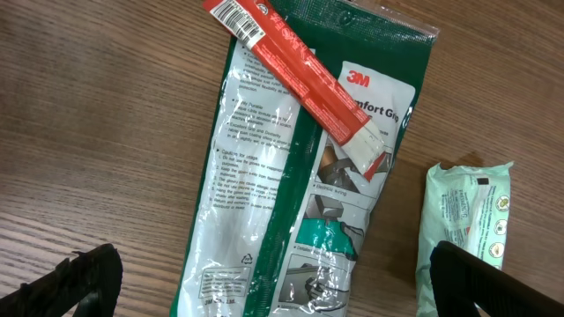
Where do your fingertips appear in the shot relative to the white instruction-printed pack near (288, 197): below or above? below
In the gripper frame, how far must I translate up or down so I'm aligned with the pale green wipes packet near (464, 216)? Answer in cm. 5.6cm down
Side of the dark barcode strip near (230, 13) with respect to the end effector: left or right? left
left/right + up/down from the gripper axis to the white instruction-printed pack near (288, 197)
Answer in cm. 0.5cm to the right and 4.0cm down
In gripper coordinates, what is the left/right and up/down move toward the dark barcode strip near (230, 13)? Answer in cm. 3.1cm to the left and 7.5cm up
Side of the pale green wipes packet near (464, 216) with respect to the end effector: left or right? right
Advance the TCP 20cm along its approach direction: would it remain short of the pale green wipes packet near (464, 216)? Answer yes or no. no
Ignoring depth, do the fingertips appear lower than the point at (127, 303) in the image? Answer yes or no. no
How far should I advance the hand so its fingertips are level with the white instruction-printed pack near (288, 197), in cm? about 9.7cm
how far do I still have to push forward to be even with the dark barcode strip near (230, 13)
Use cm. about 11.9cm
